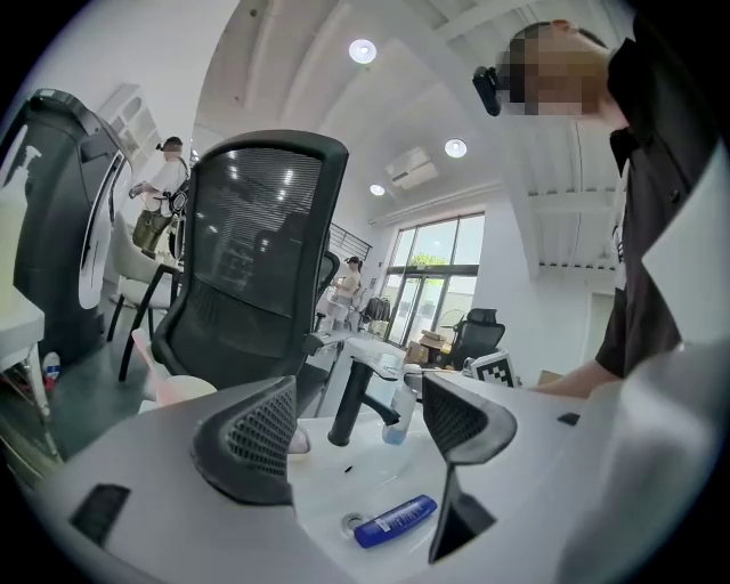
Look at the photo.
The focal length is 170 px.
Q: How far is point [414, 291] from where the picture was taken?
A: About 16.1 feet.
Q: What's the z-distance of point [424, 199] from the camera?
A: About 15.4 feet.
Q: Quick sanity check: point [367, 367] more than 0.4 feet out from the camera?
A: Yes.
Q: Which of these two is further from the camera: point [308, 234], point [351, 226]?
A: Point [351, 226].
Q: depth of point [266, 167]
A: About 0.8 feet.
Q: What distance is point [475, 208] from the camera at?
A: About 12.5 feet.
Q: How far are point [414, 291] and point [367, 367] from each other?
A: About 16.0 feet.
